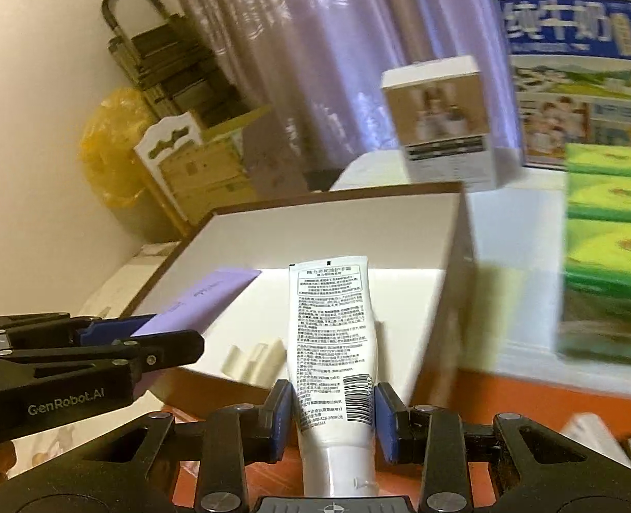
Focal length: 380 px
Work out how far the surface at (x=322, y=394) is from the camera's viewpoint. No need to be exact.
14 cm from the camera.
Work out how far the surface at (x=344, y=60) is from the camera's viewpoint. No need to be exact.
150 cm from the camera.
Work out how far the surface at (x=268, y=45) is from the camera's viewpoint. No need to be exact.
161 cm from the camera.
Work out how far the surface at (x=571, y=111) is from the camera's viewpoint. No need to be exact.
43 cm from the camera.
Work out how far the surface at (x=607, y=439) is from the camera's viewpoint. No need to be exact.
19 cm from the camera.
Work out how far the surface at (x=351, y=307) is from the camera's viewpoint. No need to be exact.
17 cm from the camera.
